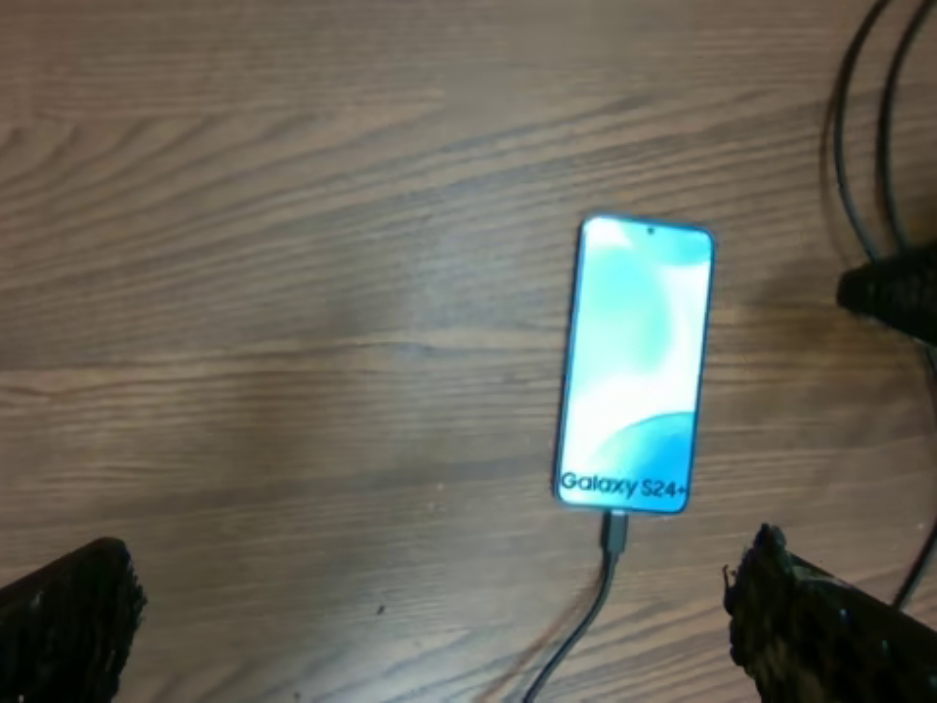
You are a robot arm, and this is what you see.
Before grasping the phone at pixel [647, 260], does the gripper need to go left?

nope

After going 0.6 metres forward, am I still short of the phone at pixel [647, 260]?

nope

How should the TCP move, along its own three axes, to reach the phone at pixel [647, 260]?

right: 0.108 metres, then down: 0.034 metres, then forward: 0.260 metres

